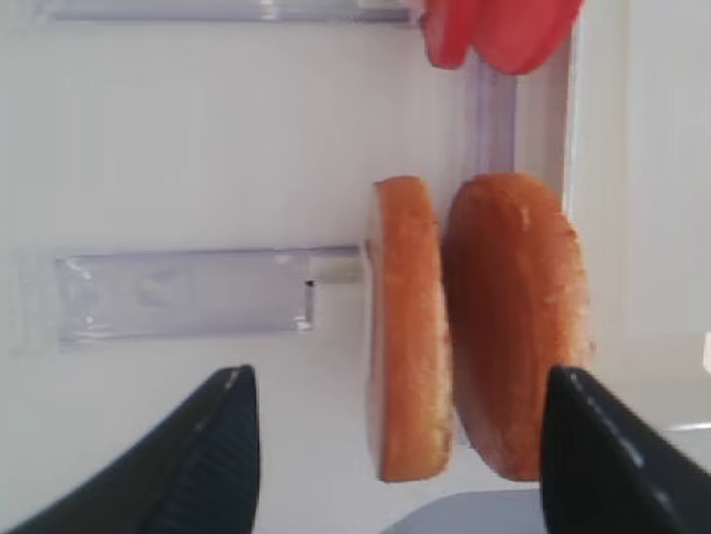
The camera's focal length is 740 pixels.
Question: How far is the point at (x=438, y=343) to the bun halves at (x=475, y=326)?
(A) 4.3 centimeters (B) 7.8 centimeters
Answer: A

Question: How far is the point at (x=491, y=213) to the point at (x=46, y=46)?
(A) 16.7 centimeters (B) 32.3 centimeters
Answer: A

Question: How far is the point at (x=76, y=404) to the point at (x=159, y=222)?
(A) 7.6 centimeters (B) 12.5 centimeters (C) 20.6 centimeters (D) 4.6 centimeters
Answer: A

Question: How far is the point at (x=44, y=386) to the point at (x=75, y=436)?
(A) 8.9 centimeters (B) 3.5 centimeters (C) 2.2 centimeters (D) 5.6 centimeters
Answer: C

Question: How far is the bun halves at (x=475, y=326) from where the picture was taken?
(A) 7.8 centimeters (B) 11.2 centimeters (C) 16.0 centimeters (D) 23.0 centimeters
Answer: D

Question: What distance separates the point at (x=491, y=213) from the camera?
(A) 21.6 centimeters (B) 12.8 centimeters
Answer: A

